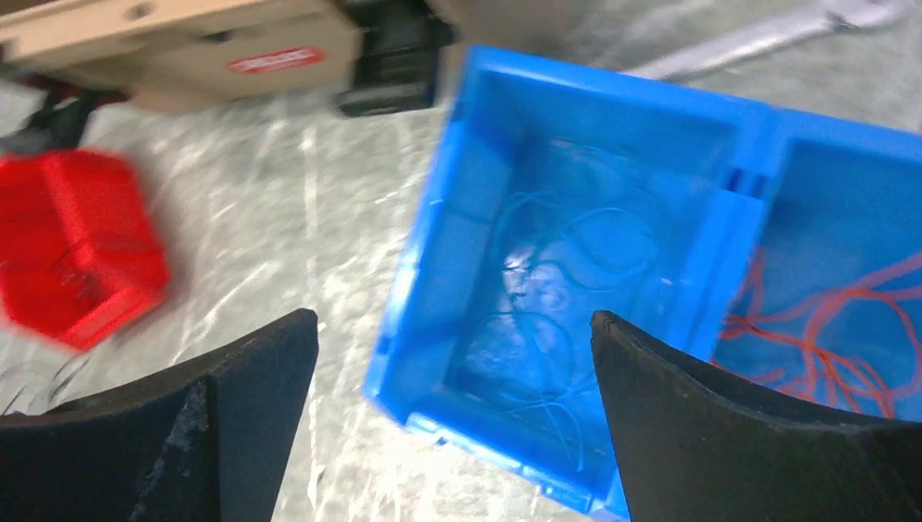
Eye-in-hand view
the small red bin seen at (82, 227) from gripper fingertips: 16 in
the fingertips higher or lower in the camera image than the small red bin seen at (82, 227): lower
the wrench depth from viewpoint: 12 in
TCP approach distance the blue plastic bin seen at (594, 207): 6 in
